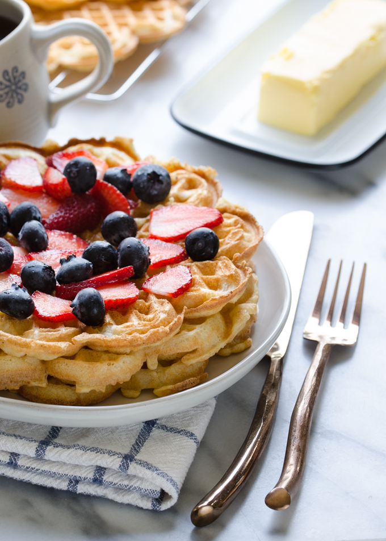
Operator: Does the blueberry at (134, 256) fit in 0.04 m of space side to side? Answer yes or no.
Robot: yes
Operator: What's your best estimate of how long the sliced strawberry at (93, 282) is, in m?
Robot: approximately 0.041 m
